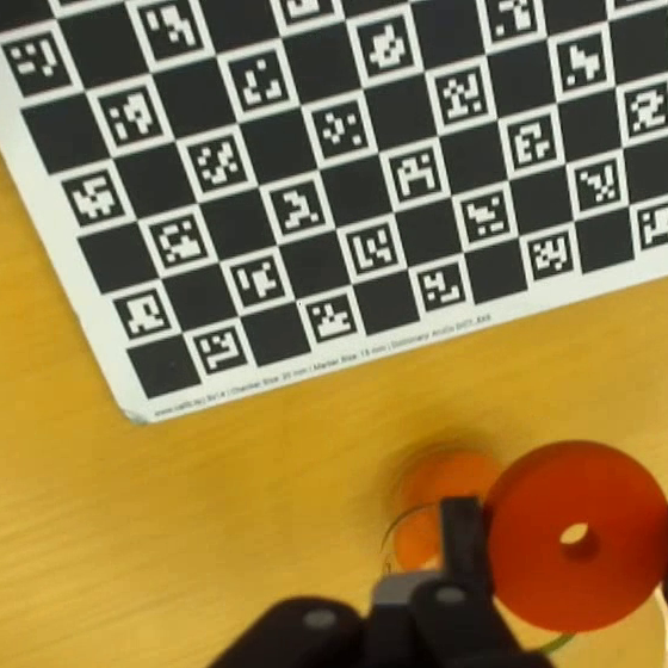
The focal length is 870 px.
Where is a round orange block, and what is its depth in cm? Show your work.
Pixel: (579, 579)
Endpoints: (574, 442), (584, 632)
Size in pixels = √((584 - 574)² + (632 - 442)²) = 190 px
True size ≈ 3.5 cm
Depth = focal length · true size / size in pixels = 870 · 3.5 / 190 = 16.0 cm
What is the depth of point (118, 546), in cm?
33.6
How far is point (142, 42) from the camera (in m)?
0.255
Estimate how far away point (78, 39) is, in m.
0.252
